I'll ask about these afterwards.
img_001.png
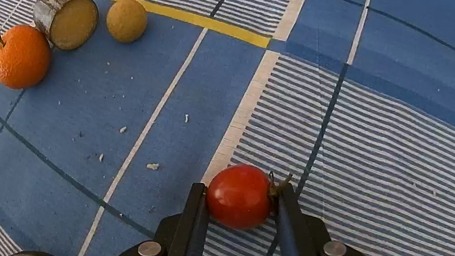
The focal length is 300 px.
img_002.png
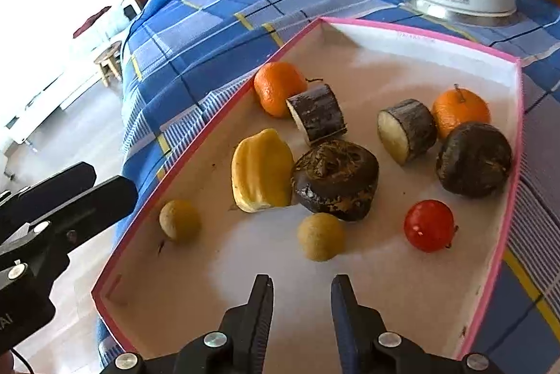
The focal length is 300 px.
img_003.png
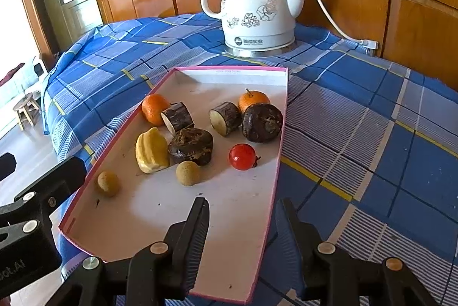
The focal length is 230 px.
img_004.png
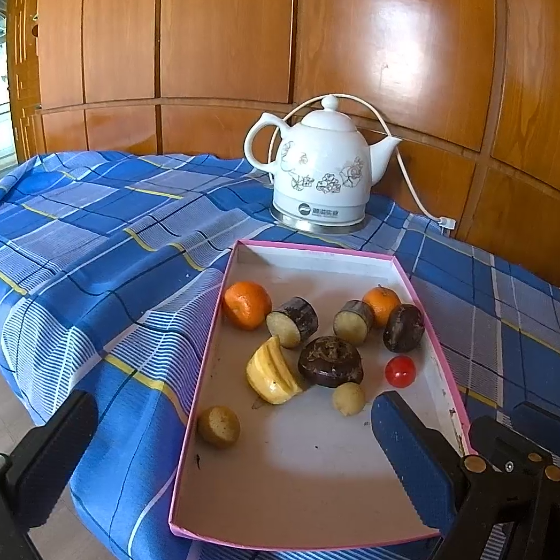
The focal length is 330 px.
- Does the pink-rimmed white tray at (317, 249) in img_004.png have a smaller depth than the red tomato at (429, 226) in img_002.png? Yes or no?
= no
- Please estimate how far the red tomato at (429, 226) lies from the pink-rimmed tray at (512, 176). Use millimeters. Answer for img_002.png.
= 56
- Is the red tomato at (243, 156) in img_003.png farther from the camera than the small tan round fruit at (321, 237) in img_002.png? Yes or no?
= yes
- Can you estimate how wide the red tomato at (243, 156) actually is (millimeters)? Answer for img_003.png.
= 27
